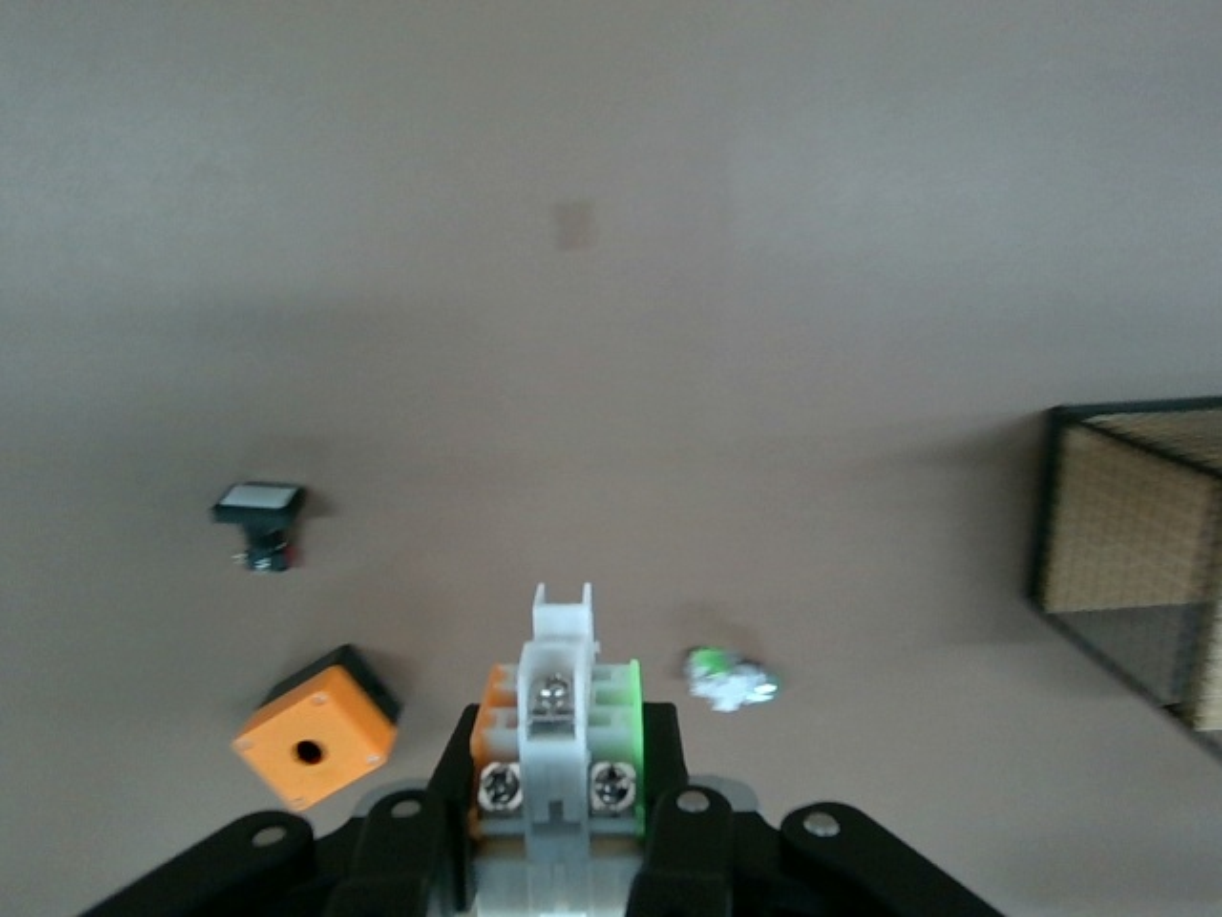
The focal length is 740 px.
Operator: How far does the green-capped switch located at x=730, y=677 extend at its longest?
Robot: 2.7 in
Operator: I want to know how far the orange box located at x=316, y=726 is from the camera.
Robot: 19.4 in
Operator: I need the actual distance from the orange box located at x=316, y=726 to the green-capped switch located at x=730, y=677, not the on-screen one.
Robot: 11.3 in
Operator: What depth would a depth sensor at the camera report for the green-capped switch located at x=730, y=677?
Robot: 21.1 in
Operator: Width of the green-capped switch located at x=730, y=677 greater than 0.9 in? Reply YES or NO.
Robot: YES
